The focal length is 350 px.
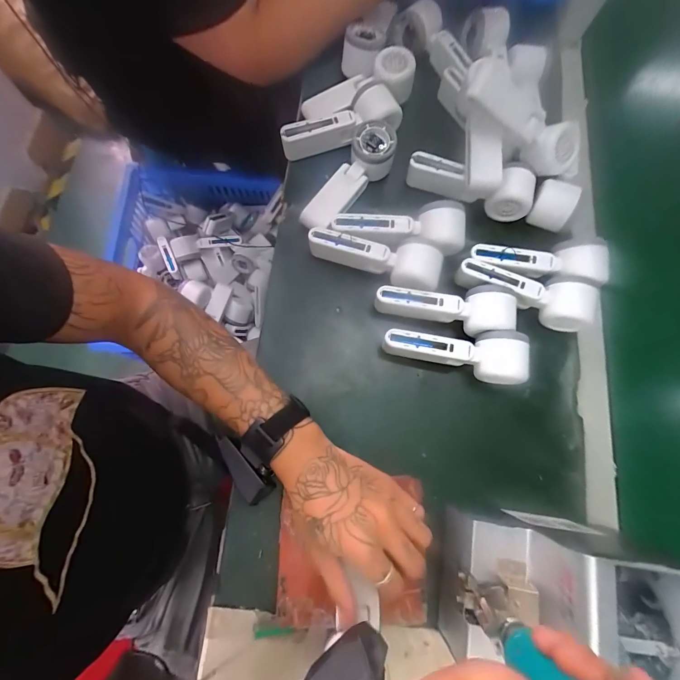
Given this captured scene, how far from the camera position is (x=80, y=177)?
115.4 centimetres

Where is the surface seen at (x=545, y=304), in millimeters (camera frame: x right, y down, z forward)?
(248, -43, 419)

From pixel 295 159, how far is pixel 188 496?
0.497 metres

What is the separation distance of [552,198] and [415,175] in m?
0.175

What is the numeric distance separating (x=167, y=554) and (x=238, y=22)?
701mm

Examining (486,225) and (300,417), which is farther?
(486,225)

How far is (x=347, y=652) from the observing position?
246 millimetres

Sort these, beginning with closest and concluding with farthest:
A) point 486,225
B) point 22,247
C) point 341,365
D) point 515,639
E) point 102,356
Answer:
point 515,639
point 22,247
point 341,365
point 486,225
point 102,356

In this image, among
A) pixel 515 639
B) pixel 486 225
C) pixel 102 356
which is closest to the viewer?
pixel 515 639

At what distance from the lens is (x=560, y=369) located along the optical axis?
0.428 m

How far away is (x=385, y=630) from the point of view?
0.363m

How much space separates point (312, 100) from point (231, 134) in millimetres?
298

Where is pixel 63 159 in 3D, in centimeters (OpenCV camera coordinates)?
(-88.9, -57.9, 111.2)

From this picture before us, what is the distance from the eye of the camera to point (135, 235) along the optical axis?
83.9 cm

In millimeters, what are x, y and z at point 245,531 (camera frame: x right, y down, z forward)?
(-103, 209, 378)

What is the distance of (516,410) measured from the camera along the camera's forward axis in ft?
1.391

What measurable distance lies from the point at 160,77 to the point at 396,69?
0.375 m

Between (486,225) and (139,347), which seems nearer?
(139,347)

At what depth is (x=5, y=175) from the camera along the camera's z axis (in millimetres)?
1068

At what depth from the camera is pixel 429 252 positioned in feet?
1.334

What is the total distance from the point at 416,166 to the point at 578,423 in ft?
1.226

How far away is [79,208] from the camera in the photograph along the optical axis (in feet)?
3.919

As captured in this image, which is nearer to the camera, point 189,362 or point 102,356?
point 189,362
